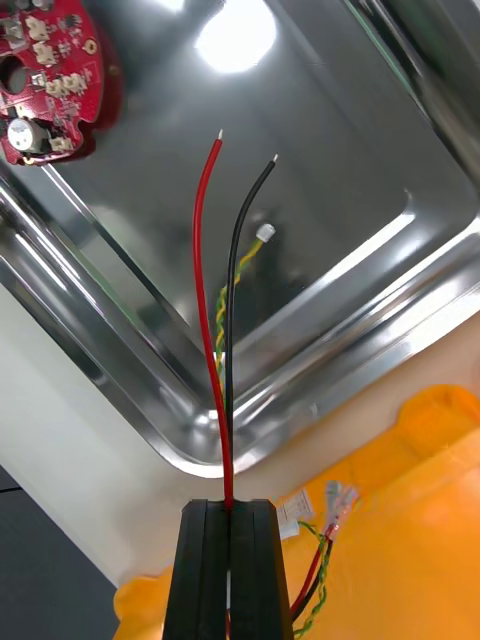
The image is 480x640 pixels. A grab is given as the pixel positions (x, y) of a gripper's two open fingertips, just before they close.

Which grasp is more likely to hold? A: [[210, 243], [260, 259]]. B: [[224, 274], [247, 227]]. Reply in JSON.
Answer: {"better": "A", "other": "finger_hits_object"}

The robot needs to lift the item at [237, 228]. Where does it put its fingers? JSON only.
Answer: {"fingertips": [[210, 249], [259, 255]]}

